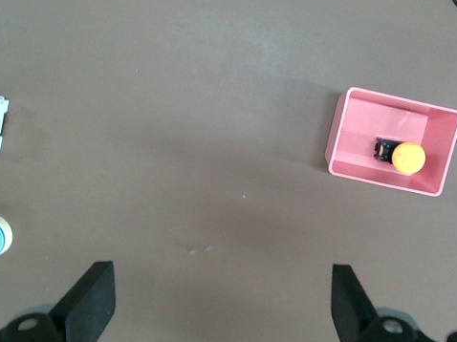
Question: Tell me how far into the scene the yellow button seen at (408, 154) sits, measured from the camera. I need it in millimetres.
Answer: 439 mm

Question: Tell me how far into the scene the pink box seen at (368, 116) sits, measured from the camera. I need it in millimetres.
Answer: 515 mm

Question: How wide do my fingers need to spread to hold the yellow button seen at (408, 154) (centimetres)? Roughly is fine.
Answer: 4 cm

